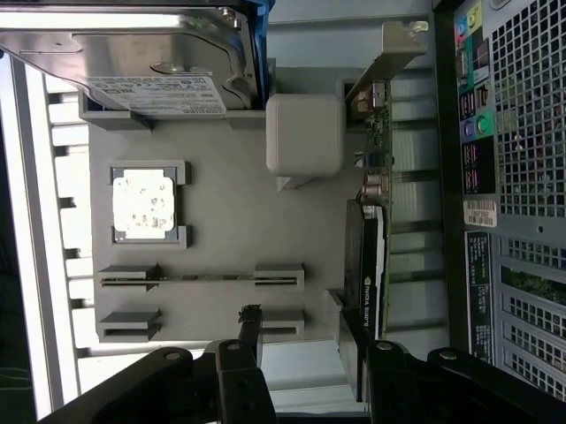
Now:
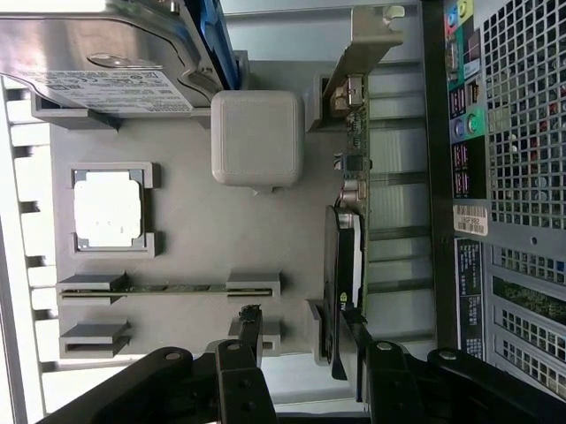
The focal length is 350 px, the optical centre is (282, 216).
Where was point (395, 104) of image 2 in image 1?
[409, 107]
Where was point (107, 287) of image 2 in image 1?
[143, 276]
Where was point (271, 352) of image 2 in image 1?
[295, 336]
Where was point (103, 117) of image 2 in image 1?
[142, 119]
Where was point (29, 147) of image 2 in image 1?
[67, 147]
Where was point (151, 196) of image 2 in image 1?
[182, 192]
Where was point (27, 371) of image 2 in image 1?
[64, 357]
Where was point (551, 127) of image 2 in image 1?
[555, 127]
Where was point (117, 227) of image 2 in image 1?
[152, 220]
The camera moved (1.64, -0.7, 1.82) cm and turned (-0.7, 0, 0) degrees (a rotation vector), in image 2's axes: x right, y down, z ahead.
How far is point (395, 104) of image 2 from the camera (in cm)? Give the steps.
In image 1: (409, 107)
Lens distortion: small
With the camera's turn undone = (409, 107) rotated by (0.7, 0, 0) degrees = (409, 102)
Disparity in x = 409 - 395 = 14 px
Pixels from centre = 409 - 282 = 127 px
Depth = (focal length · move right - pixels from centre · move ahead) / disparity = (350 · 1.64 - 127 · 1.82) / 14 = (574 - 231.14) / 14 = 342.86 / 14 = 24.5 cm
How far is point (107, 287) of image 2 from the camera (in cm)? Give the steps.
In image 1: (143, 276)
Lens distortion: small
With the camera's turn undone = (143, 276) rotated by (0.7, 0, 0) degrees = (143, 272)
Disparity in x = 143 - 107 = 36 px
Pixels from centre = 143 - 282 = -139 px
Depth = (focal length · move right - pixels from centre · move ahead) / disparity = (350 · 1.64 - (-139) · 1.82) / 36 = (574 - (-252.98)) / 36 = 826.98 / 36 = 23.0 cm
